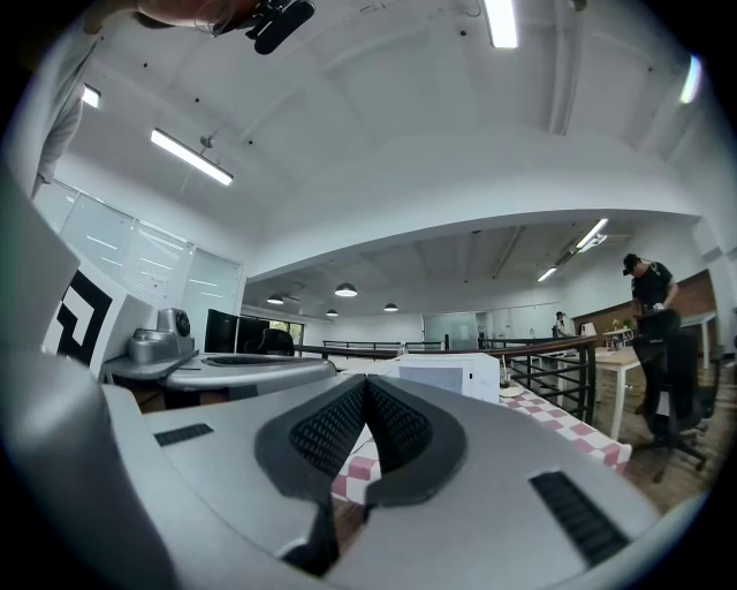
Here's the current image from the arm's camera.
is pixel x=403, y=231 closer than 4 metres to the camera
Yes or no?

yes

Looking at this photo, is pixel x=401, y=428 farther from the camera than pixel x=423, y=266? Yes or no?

no

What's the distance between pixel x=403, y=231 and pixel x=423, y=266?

about 2.99 metres

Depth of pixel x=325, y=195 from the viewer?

about 2.50 metres

